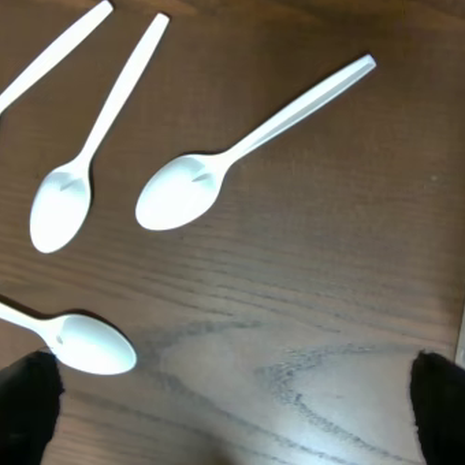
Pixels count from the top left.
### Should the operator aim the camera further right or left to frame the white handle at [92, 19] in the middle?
left

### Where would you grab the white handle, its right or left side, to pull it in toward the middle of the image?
right

